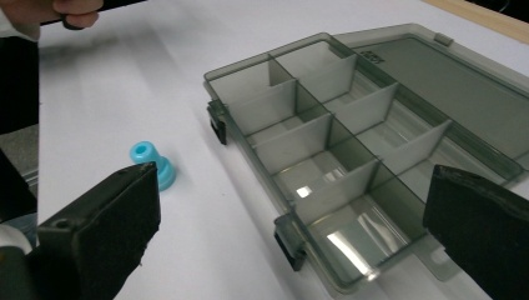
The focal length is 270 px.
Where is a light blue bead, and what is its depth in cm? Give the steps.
Pixel: (144, 153)
Edges: (136, 145), (171, 184)
Apparent size = √((171 − 136)² + (184 − 145)²) = 52 px
True size ≈ 4.0 cm
Depth = focal length × true size ÷ apparent size = 270 × 4.0 ÷ 52 = 20.8 cm
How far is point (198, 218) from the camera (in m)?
0.196
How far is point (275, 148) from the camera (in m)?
0.190
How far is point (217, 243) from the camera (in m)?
0.183
